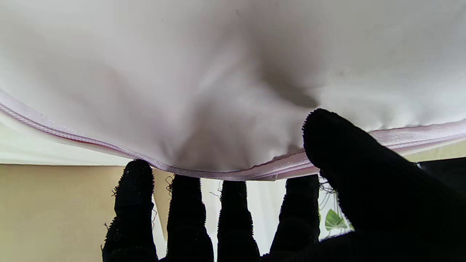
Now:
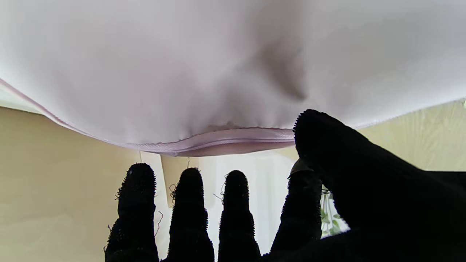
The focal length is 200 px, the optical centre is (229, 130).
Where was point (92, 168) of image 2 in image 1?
[78, 212]
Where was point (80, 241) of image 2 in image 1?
out of view
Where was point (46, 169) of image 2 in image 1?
[28, 221]
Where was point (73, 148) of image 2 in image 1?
[56, 194]
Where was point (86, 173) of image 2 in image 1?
[72, 219]
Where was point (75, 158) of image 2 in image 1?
[58, 204]
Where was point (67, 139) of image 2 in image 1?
[48, 186]
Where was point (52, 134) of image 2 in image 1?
[32, 182]
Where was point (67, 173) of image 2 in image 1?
[51, 222]
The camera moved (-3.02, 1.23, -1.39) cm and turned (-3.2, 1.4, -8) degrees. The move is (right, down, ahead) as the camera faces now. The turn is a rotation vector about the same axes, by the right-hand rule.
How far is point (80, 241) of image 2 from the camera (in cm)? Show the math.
In image 1: out of view, so can't triangulate
Depth by eye ≈ 24.9 cm
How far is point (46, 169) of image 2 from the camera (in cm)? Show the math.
In image 1: (28, 221)
Lens distortion: too large to triangulate
Depth by eye ≈ 24.5 cm
